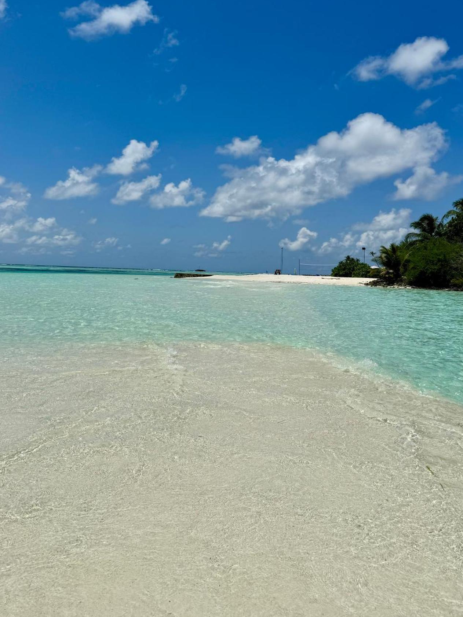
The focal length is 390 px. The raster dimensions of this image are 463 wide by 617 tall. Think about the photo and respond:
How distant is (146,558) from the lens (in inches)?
81.1

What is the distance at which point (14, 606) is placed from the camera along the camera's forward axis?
69.4 inches

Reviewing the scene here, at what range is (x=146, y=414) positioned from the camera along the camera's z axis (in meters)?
4.09

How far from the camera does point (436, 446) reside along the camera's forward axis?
3.50 m

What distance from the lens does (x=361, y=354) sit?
731cm

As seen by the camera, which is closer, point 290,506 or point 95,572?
point 95,572

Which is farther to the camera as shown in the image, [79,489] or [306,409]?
[306,409]

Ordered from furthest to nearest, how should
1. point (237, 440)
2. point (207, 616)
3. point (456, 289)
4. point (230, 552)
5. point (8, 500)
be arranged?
1. point (456, 289)
2. point (237, 440)
3. point (8, 500)
4. point (230, 552)
5. point (207, 616)

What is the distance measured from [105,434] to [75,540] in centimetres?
144

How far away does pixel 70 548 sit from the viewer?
211 cm

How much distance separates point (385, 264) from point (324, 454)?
36.8 metres

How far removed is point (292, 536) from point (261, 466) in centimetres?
82

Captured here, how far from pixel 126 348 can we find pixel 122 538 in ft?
17.3

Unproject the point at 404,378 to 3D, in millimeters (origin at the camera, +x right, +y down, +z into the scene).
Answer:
(2534, 1021, 5742)

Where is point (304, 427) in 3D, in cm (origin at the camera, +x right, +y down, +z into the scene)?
(71, 117, 384)

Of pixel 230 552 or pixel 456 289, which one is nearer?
pixel 230 552

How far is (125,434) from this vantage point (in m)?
3.58

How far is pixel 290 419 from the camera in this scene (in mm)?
4053

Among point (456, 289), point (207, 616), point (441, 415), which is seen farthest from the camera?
point (456, 289)

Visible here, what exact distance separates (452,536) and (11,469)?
298 cm

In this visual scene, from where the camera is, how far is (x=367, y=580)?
6.40 feet

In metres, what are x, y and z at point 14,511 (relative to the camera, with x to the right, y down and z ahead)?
(-1.33, 1.24, 2.41)

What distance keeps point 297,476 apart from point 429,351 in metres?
5.88
